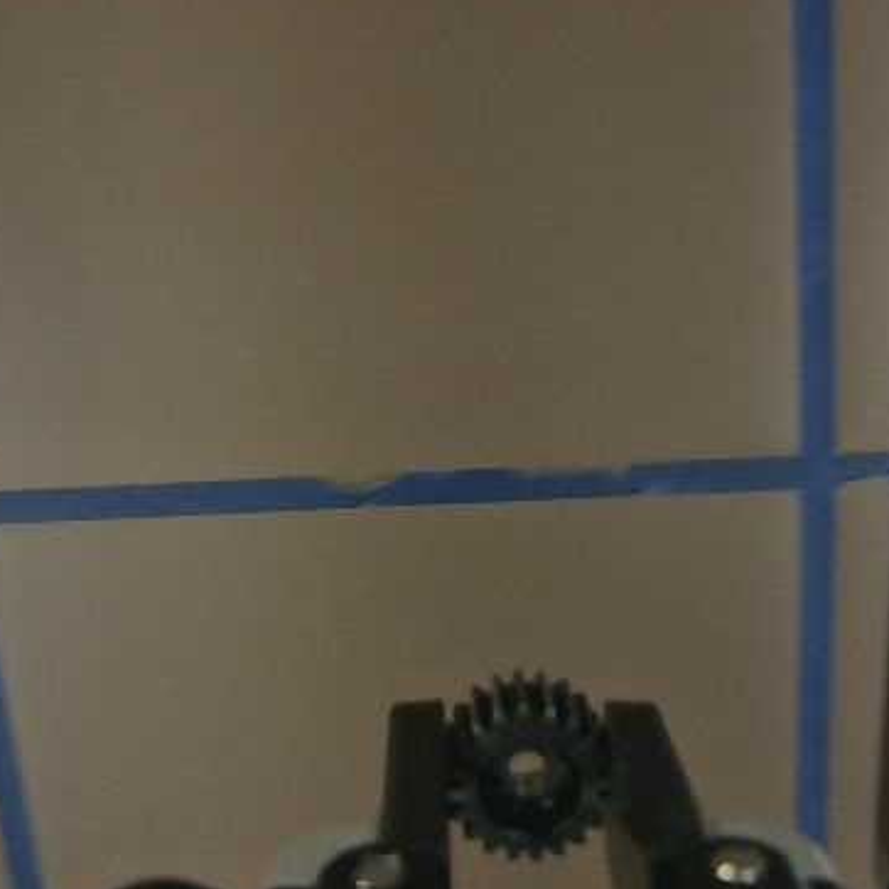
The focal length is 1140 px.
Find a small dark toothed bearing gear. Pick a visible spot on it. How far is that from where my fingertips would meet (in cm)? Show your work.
Where the fingertips would meet: pixel (523, 774), depth: about 16.0 cm
Small dark toothed bearing gear: pixel (529, 737), depth: about 14.2 cm
Forward = object depth - fingertip depth = 14.2 - 16.0 = -1.8 cm
Right of the fingertips: about -0.1 cm
Down from the fingertips: about -1.1 cm
Distance = sqrt(forward^2 + right^2 + down^2) = sqrt((-1.8)^2 + (-0.1)^2 + (-1.1)^2) = 2.1 cm
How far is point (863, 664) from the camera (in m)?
0.328
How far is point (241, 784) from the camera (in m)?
0.343
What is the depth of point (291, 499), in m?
0.317
